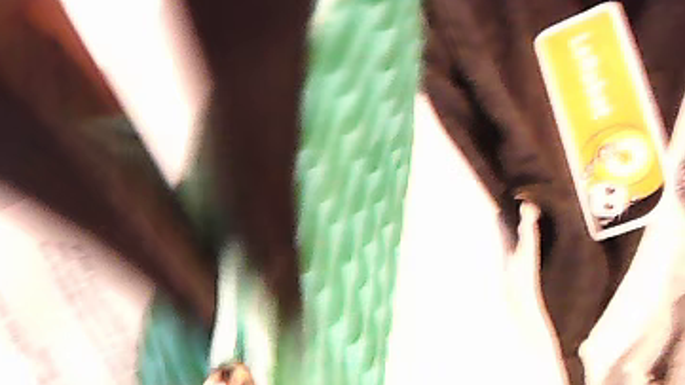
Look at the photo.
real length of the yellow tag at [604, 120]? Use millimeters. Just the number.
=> 100
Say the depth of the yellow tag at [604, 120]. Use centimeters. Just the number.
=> 36.8
